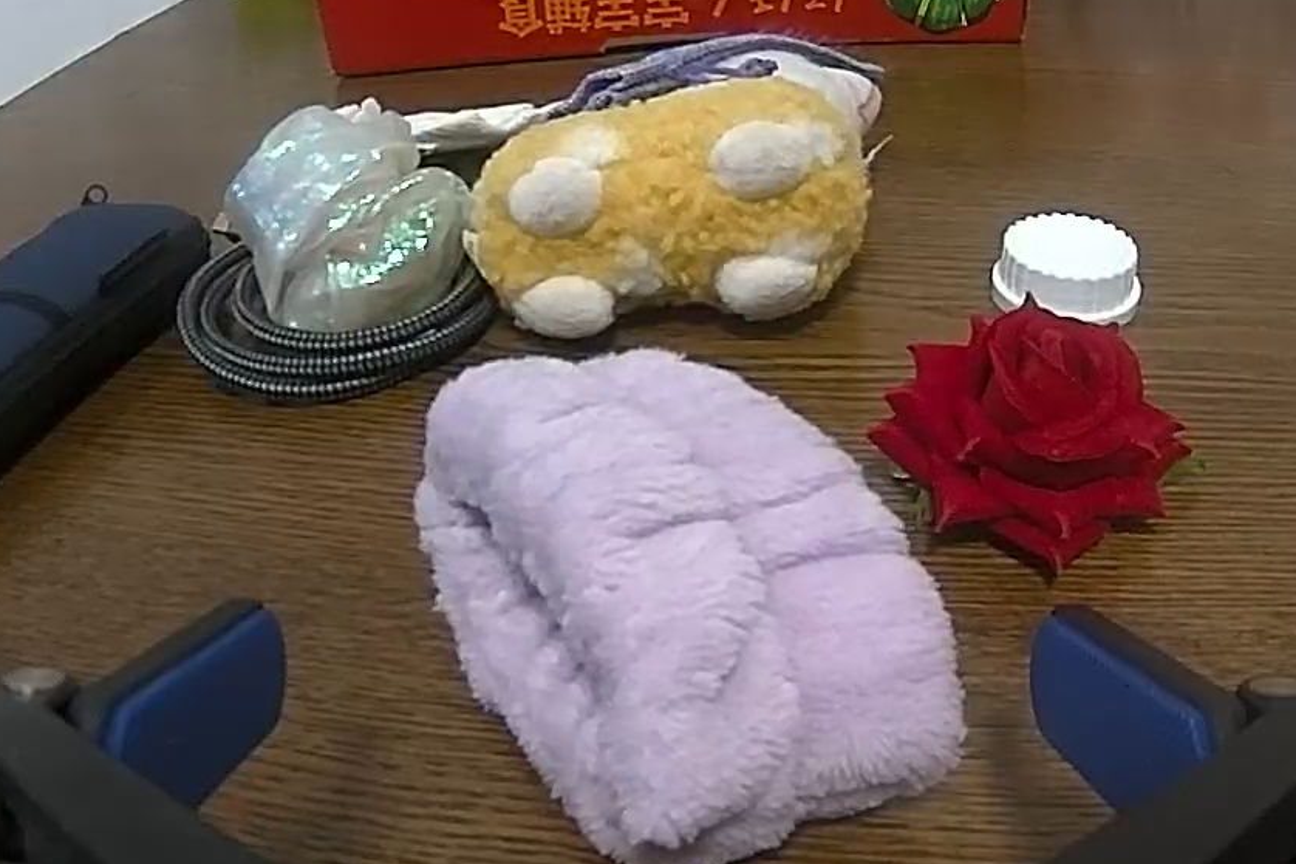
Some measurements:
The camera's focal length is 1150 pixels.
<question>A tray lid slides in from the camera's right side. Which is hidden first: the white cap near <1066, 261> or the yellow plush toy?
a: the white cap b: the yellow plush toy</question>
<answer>a</answer>
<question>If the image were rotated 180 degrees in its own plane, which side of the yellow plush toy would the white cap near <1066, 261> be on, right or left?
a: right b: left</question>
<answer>b</answer>
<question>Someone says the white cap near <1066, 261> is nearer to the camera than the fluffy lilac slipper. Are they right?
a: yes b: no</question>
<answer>b</answer>
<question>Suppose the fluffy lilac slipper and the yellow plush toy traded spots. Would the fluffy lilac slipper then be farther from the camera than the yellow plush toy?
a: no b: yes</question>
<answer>b</answer>
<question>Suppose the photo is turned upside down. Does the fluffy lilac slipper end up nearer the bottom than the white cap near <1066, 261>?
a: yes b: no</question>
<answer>b</answer>
